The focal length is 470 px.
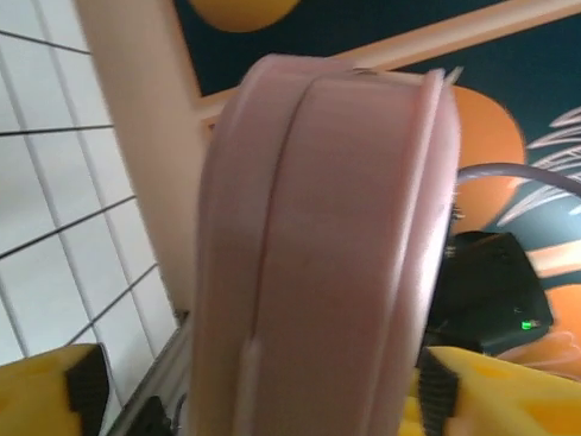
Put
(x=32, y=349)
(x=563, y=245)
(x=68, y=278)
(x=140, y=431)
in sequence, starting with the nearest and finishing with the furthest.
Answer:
1. (x=32, y=349)
2. (x=68, y=278)
3. (x=140, y=431)
4. (x=563, y=245)

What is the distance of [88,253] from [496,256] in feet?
1.312

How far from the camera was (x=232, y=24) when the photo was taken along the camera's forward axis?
66.5cm

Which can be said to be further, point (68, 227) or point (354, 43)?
point (354, 43)

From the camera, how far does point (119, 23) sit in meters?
0.661

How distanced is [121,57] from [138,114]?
0.087 m

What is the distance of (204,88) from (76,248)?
12.82 inches

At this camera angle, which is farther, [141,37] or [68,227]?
[141,37]

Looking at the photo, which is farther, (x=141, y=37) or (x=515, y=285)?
(x=141, y=37)

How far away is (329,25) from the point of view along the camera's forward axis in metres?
0.658

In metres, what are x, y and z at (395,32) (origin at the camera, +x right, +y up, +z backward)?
(0.145, 0.258, -0.654)

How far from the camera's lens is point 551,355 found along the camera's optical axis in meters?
0.740

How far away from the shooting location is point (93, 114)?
1.878 feet

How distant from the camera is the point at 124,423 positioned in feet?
1.554

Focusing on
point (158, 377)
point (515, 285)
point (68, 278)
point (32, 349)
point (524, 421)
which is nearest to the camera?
point (524, 421)

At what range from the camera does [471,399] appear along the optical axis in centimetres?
7.5

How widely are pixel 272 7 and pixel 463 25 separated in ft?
0.867

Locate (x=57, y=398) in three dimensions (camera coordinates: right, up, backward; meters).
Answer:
(-0.035, -0.028, -0.070)

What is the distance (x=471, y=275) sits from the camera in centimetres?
26.4

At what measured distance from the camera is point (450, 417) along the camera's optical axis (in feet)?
0.271

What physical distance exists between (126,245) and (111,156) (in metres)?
0.120

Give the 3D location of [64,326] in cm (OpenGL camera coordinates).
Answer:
(-20.9, -10.0, -42.4)

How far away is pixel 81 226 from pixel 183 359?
253mm
